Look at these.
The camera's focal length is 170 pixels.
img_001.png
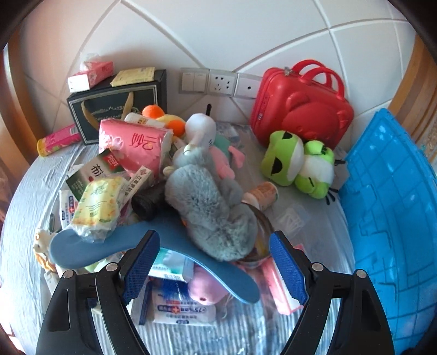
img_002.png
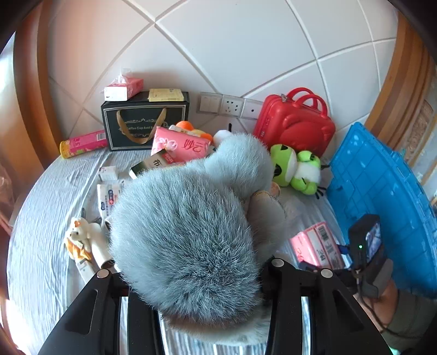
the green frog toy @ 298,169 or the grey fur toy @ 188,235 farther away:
The green frog toy.
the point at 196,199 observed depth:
6.2 cm.
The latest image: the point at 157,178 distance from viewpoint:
6.3 cm.
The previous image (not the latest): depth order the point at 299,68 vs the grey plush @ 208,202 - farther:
The point at 299,68.
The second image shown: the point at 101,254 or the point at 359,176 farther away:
The point at 359,176.
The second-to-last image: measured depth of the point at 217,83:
43.9 cm.
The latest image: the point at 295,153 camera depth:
51.1 cm.
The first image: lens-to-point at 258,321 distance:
23.6 cm.
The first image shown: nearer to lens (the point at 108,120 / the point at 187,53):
The point at 108,120.
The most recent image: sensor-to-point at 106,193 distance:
34.4 cm.
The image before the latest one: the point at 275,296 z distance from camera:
24.9 cm.
